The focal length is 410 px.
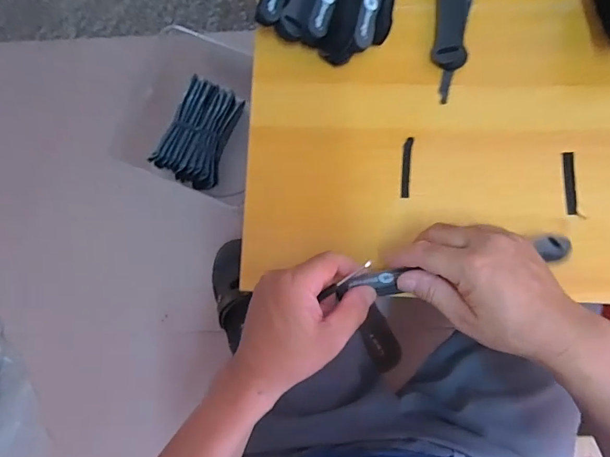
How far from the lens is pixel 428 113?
425mm

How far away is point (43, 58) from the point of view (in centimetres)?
105.6

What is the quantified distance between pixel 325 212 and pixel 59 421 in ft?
2.859

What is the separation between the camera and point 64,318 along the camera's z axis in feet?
2.988

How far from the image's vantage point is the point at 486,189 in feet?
1.318

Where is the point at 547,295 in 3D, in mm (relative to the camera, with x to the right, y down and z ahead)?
(174, 49, 288)

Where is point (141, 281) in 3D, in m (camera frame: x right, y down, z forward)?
(-0.397, 0.134, 1.018)

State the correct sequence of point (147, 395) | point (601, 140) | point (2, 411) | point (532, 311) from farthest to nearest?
point (147, 395)
point (2, 411)
point (601, 140)
point (532, 311)

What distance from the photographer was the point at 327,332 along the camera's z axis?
1.022 feet

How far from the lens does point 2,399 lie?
866mm

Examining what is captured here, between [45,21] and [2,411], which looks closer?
[2,411]

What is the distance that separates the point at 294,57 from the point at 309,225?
175 millimetres

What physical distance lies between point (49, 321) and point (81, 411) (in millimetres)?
219

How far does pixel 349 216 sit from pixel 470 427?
270 mm

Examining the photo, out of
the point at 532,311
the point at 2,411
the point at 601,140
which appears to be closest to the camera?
the point at 532,311

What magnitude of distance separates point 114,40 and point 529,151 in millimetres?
1002

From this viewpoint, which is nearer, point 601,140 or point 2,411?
point 601,140

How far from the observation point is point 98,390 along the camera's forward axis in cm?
93.2

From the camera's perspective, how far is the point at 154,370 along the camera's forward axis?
101.4cm

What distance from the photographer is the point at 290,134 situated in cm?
41.9

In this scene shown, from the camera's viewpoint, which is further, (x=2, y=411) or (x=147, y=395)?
(x=147, y=395)

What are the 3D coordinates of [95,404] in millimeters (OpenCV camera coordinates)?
(-481, 408, 929)

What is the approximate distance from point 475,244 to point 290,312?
14.5cm
